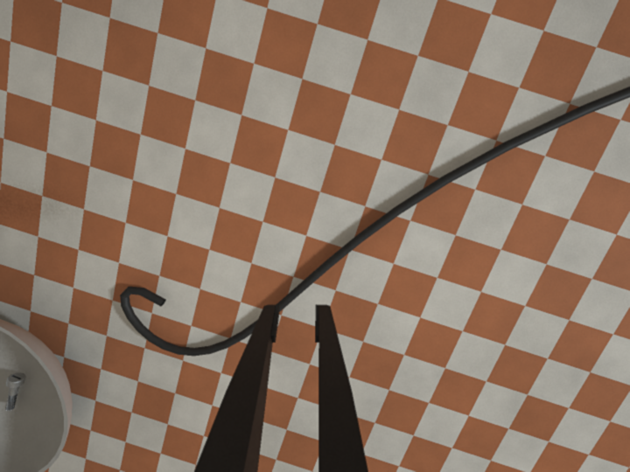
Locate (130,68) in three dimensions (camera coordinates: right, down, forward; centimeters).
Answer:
(-12.5, -11.4, 20.7)

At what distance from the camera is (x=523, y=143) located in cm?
19.5

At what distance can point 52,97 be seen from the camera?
0.215 metres

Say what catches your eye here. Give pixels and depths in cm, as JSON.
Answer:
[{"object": "bolt", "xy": [13, 392], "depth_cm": 25.7}]

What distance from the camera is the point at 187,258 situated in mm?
233

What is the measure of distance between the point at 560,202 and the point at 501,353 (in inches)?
4.59

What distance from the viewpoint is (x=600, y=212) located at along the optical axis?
204 mm

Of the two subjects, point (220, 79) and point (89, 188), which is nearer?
point (220, 79)

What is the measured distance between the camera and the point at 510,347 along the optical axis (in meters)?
0.228

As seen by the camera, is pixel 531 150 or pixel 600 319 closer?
pixel 531 150

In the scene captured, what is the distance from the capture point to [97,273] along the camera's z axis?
0.241m

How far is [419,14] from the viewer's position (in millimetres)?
187

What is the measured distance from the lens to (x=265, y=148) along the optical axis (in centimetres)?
21.1

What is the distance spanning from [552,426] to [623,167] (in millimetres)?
200

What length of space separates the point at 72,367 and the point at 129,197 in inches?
6.39

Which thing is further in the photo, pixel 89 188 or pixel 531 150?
pixel 89 188

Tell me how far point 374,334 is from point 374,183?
4.50 inches

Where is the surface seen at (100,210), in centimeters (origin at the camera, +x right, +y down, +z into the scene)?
(-16.2, -1.9, 23.0)
